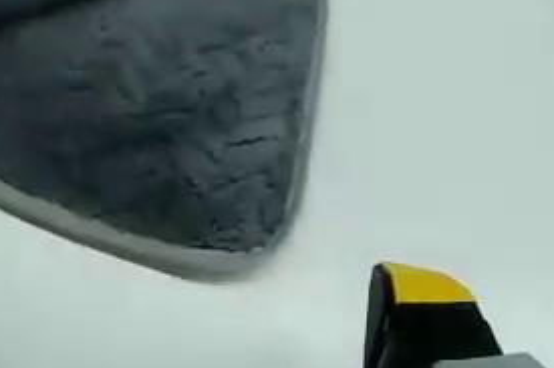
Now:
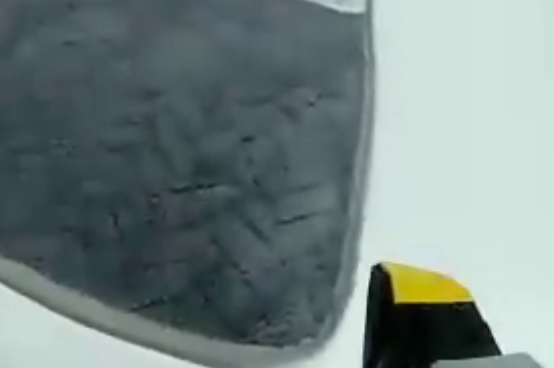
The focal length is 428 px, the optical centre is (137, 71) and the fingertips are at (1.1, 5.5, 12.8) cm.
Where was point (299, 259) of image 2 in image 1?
[249, 178]
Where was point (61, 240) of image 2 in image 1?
[32, 159]
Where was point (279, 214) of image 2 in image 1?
[229, 137]
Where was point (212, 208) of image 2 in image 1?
[167, 131]
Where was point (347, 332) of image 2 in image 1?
[297, 244]
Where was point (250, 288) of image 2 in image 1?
[202, 199]
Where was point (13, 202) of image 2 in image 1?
out of view
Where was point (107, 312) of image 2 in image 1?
[72, 219]
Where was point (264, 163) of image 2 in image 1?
[216, 96]
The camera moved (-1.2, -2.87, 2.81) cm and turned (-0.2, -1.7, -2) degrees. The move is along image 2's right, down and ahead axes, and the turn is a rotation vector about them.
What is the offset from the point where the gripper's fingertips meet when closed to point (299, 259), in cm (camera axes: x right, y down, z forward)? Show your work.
In image 1: (249, 178)
Lens distortion: too large to triangulate
Estimated depth ≈ 15.4 cm
Right of the camera ≈ 6.6 cm
Down from the camera ≈ 7.7 cm
Offset = (right, down, depth) - fingertips = (6.6, 7.7, 15.4) - (1.1, 5.5, 12.8) = (5.5, 2.2, 2.6) cm
Between the fingers? no
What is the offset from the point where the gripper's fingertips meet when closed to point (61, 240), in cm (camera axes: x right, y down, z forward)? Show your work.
In image 1: (32, 159)
Lens distortion: too large to triangulate
Estimated depth ≈ 15.4 cm
Right of the camera ≈ -2.9 cm
Down from the camera ≈ 6.5 cm
Offset = (right, down, depth) - fingertips = (-2.9, 6.5, 15.4) - (1.1, 5.5, 12.8) = (-4.0, 1.0, 2.6) cm
Between the fingers? no
